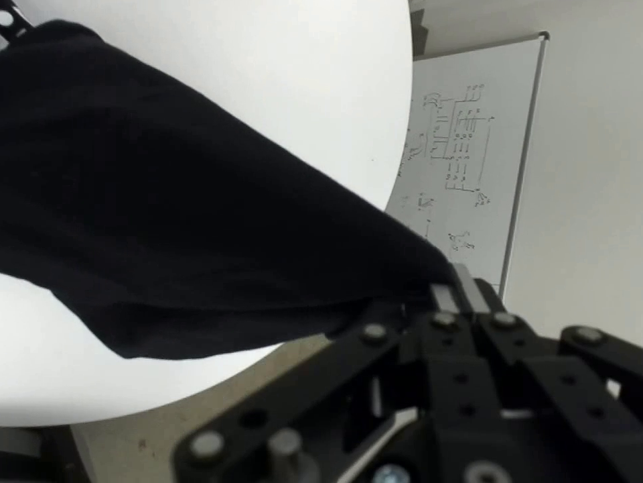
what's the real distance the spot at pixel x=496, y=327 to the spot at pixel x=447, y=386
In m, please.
0.04 metres
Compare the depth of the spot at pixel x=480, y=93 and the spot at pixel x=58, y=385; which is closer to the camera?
the spot at pixel x=58, y=385
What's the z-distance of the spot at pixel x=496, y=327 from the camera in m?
0.12 metres
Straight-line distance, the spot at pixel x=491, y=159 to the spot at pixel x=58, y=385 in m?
1.33 metres
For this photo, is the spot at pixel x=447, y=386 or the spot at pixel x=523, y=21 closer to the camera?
the spot at pixel x=447, y=386
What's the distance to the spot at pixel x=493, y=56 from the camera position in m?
1.54 metres
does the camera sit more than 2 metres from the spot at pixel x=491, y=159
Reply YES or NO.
NO
